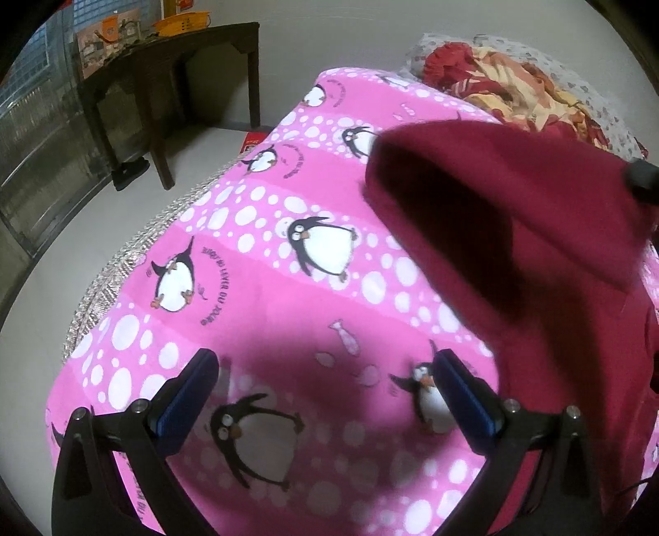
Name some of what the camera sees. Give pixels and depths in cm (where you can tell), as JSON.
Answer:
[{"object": "pink penguin blanket", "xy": [247, 288], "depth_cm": 15.9}, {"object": "maroon garment", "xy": [515, 214]}, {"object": "black shoe", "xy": [129, 172], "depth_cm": 118.2}, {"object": "dark wooden table", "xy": [172, 62]}]

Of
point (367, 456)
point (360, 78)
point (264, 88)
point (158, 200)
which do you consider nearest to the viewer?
point (367, 456)

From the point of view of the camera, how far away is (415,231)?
183 mm

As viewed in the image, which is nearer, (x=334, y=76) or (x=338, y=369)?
(x=338, y=369)

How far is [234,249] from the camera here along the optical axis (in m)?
0.171

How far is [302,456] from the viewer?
11.1 cm

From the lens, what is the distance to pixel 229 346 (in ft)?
0.445

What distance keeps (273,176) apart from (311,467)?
0.221 meters

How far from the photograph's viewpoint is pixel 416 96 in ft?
0.806

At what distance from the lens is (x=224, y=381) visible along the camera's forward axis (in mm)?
123

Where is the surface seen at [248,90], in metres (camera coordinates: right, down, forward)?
(-0.511, -1.226, 1.283)

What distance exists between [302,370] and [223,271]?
0.083 metres

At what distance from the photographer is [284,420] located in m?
0.120

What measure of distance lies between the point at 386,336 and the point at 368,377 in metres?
0.029

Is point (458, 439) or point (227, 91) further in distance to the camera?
point (227, 91)

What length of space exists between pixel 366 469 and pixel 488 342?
0.120 meters

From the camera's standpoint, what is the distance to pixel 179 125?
1.634m

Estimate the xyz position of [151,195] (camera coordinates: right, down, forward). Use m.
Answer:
(-0.983, -0.453, 1.126)
